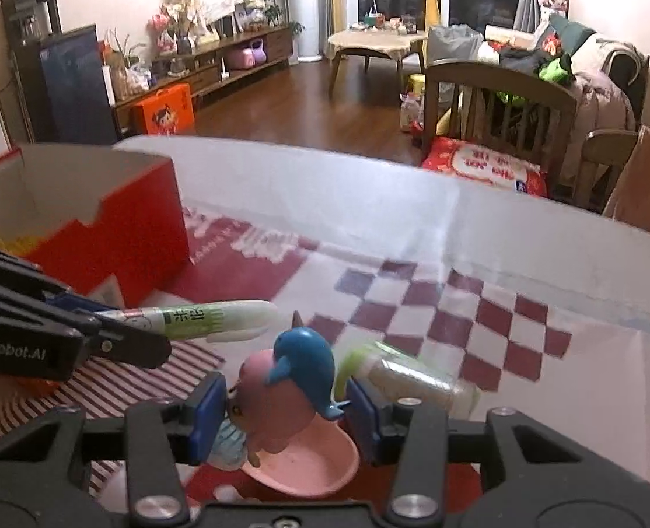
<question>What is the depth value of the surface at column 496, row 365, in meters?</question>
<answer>0.301 meters.</answer>
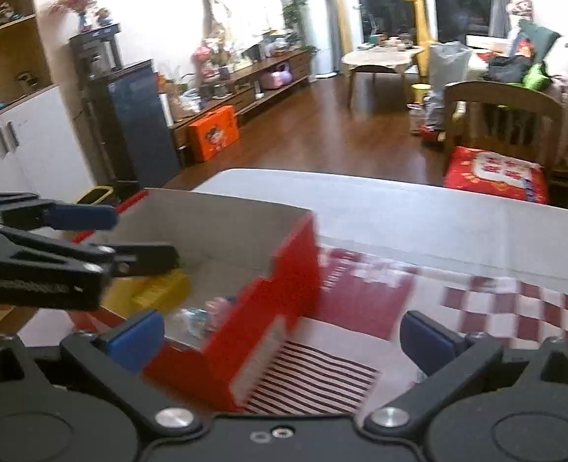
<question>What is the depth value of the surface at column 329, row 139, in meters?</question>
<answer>2.786 meters.</answer>
